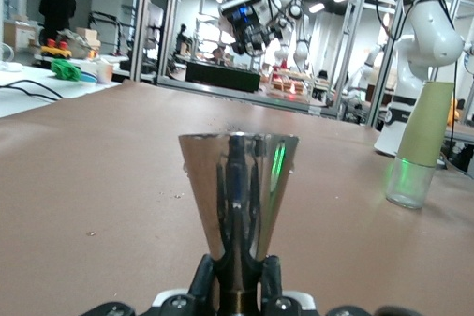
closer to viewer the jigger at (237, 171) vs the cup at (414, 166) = jigger
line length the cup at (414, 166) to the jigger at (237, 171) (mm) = 601
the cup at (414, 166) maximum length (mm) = 229
